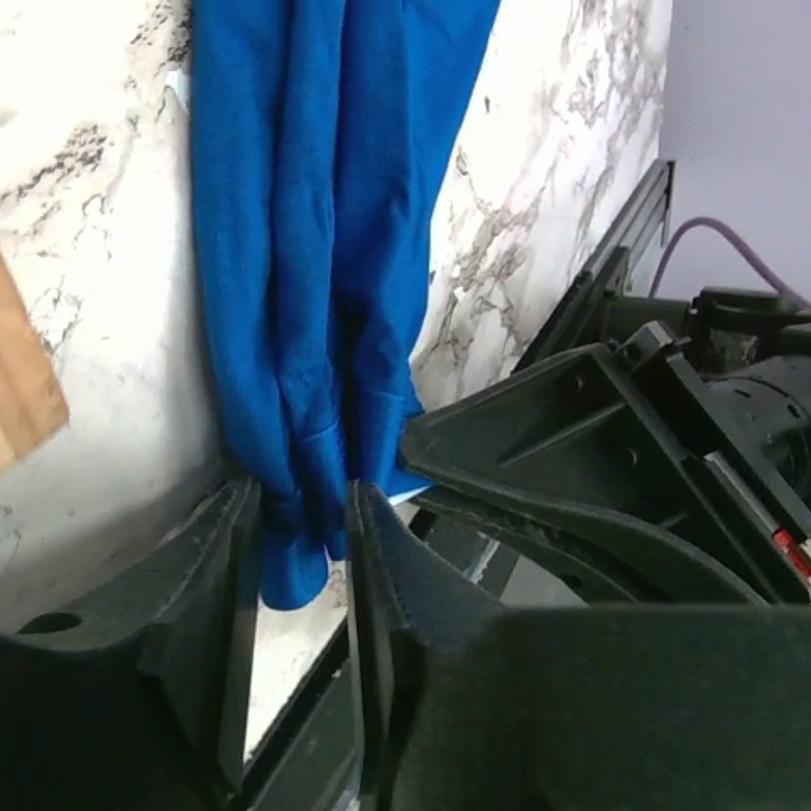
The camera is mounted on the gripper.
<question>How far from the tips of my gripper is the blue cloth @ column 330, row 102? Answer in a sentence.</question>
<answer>The separation between the fingertips and the blue cloth @ column 330, row 102 measures 8.7 cm.</answer>
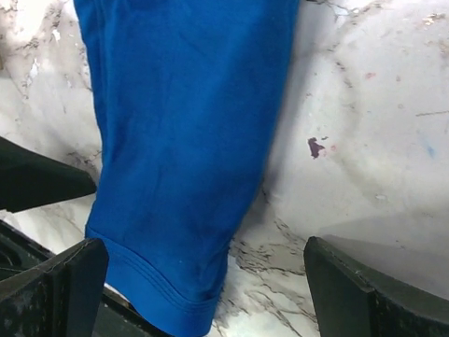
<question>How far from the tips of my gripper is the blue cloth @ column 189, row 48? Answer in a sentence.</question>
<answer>The separation between the fingertips and the blue cloth @ column 189, row 48 measures 7.7 cm.</answer>
